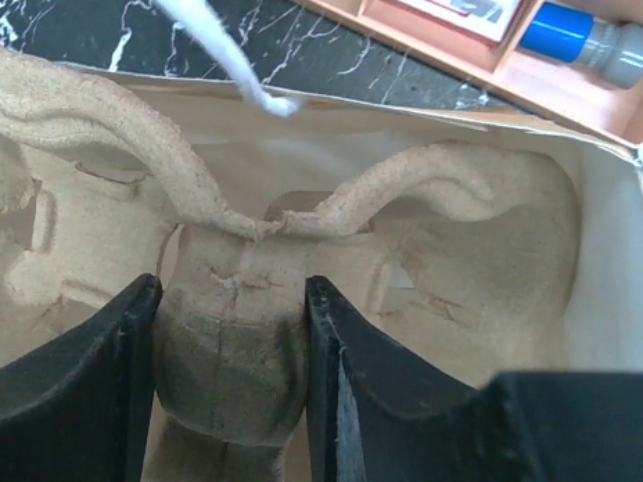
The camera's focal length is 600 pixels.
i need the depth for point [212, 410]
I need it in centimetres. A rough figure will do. 13cm
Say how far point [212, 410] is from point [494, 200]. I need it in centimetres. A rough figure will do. 8cm
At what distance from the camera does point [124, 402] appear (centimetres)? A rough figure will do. 10cm
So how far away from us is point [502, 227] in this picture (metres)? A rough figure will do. 0.16m
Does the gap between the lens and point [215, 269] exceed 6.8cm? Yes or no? Yes
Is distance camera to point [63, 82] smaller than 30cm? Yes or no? Yes
